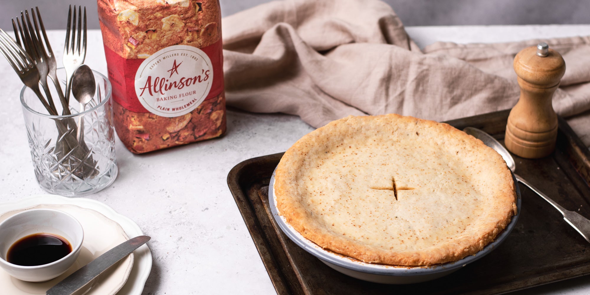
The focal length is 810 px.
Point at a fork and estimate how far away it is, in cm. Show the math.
Pixel: (49, 58)
Edge pixels: (35, 6), (67, 114)
Span in the image = sqrt((67 - 35)^2 + (114 - 6)^2) = 113 px
Real span: about 12.0 cm
Depth = focal length * real span / span in the image = 810 * 12.0 / 113 = 86.0 cm
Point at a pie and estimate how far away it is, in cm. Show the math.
Pixel: (394, 190)
Edge pixels: (275, 181), (514, 200)
Span in the image = sqrt((514 - 275)^2 + (200 - 181)^2) = 240 px
Real span: about 23.8 cm
Depth = focal length * real span / span in the image = 810 * 23.8 / 240 = 80.3 cm
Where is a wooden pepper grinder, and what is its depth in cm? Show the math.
Pixel: (535, 102)
Edge pixels: (528, 157), (542, 42)
Span in the image = sqrt((542 - 528)^2 + (157 - 42)^2) = 116 px
Real span: about 13.2 cm
Depth = focal length * real span / span in the image = 810 * 13.2 / 116 = 92.2 cm
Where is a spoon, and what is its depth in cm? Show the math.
Pixel: (82, 92)
Edge pixels: (80, 141), (84, 64)
Span in the image = sqrt((84 - 80)^2 + (141 - 64)^2) = 77 px
Real span: about 8.5 cm
Depth = focal length * real span / span in the image = 810 * 8.5 / 77 = 89.4 cm
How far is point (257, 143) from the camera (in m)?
1.001
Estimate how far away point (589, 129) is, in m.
1.010
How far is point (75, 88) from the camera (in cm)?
89.9
